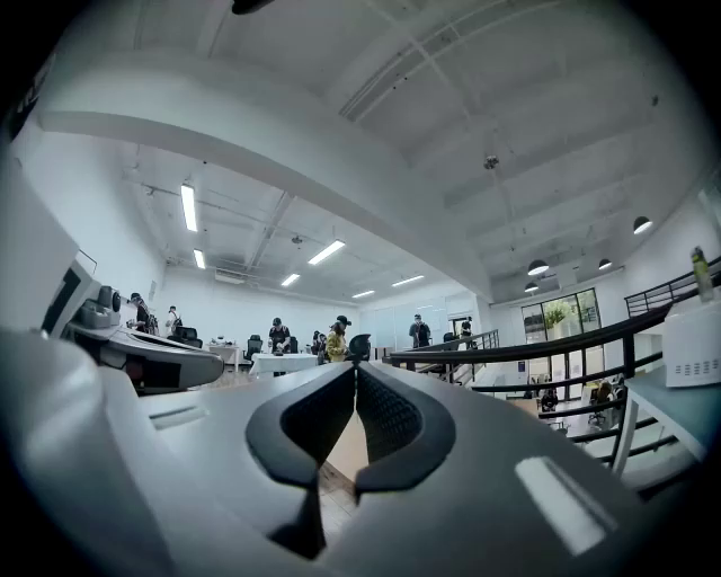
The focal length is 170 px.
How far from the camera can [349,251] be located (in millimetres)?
5171

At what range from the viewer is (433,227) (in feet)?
7.856

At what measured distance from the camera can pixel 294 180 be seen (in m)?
1.046

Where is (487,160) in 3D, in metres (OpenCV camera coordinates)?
(1.492, -1.447, 1.469)

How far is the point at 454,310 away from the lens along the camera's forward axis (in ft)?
17.194

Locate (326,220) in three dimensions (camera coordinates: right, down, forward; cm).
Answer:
(-78.6, -144.8, 373.6)

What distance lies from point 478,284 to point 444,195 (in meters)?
2.562

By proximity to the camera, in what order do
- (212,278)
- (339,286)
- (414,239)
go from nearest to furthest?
(414,239), (212,278), (339,286)

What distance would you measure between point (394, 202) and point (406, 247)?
1.794 ft

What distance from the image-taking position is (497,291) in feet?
18.832

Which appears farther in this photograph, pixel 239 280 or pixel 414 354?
pixel 239 280

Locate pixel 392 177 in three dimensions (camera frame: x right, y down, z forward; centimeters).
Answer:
(39.7, -131.1, 189.5)

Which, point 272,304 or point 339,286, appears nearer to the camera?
point 272,304

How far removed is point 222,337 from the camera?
13.990 ft

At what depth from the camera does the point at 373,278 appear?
6886mm

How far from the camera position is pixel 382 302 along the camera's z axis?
6.643m

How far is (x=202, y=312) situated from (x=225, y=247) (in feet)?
7.947

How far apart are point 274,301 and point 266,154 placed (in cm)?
599.7

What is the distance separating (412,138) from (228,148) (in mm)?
2412

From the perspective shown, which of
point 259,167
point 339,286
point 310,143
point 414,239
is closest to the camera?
point 259,167

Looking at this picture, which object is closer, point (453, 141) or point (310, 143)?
point (310, 143)

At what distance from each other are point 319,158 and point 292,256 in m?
4.461

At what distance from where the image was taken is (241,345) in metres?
4.961
